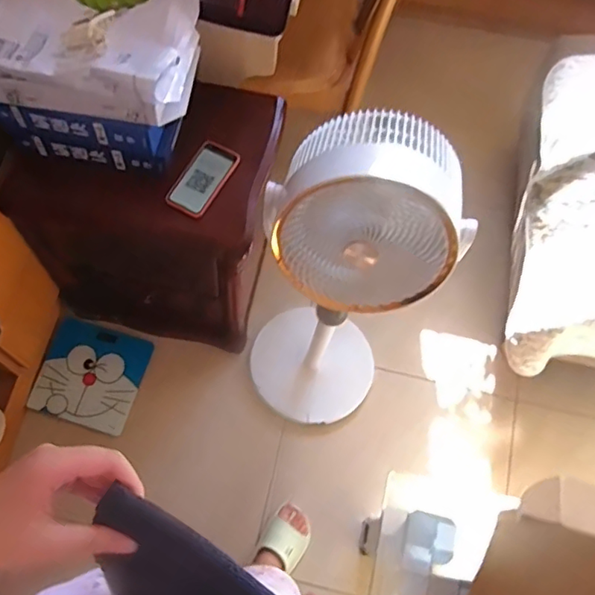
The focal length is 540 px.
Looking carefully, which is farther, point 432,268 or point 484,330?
point 484,330

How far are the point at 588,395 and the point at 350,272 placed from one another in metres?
0.917

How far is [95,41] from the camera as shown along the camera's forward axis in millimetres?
939

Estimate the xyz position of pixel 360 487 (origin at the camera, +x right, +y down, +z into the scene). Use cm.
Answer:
(15.3, 48.7, 134.6)

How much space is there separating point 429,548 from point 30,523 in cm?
81.5

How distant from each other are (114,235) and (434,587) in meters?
0.934

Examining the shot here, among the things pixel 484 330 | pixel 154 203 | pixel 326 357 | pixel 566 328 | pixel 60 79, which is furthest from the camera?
pixel 484 330

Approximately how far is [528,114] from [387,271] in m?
1.034

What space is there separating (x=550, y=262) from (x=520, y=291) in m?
0.085

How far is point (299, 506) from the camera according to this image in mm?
1333

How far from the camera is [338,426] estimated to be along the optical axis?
1.404 meters

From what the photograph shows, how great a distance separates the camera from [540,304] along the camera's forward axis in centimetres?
127.0

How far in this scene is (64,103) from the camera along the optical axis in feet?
3.112

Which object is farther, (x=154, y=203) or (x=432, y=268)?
(x=154, y=203)

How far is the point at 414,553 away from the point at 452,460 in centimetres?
45.9

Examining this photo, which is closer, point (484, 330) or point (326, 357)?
point (326, 357)

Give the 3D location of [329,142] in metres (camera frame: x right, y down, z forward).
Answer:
(0.038, -0.212, 0.830)

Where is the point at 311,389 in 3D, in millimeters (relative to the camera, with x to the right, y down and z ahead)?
(28, 244, 1375)

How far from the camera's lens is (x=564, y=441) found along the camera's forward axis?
57.16 inches

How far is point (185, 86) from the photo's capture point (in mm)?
983

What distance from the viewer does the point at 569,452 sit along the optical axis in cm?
144.1

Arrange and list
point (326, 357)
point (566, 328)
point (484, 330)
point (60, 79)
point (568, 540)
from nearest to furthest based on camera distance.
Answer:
point (568, 540), point (60, 79), point (566, 328), point (326, 357), point (484, 330)

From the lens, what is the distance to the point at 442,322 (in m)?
1.607
